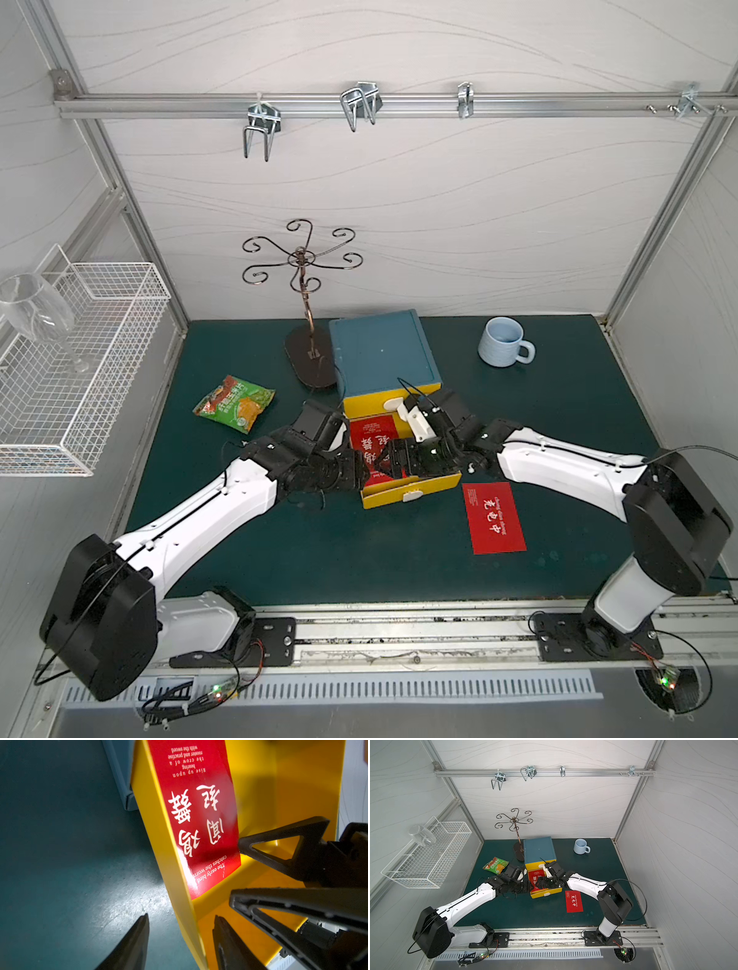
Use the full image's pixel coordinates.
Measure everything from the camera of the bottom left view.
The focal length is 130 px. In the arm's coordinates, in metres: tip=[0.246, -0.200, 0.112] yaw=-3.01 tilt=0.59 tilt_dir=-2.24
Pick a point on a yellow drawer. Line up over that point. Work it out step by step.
Yellow drawer: at (259, 790)
Spot straight below the gripper: (182, 924)
Gap right in the image ≈ 0.119 m
Gap up in the image ≈ 0.116 m
Image right, in the arm's axes = (cos(yaw), sin(yaw)) = (cos(-3.01), sin(-3.01)) = (-0.991, -0.131)
Image up, in the arm's axes = (-sin(yaw), cos(yaw)) = (0.131, -0.991)
Move = gap right × image right + gap up × image up = 0.119 × (-0.991, -0.131) + 0.116 × (0.131, -0.991) = (-0.103, -0.131) m
New position = tip + move = (0.246, -0.200) + (-0.103, -0.131) = (0.143, -0.331) m
Length of the move = √((-0.103)² + (-0.131)²) = 0.167 m
Already lined up (within 0.02 m)? 0.167 ≥ 0.02, so no
